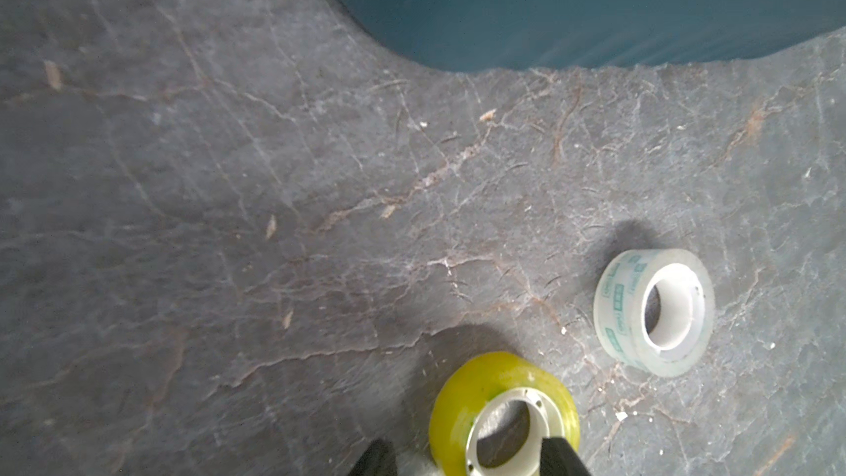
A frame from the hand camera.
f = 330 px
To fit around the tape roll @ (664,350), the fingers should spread 0.049 m.
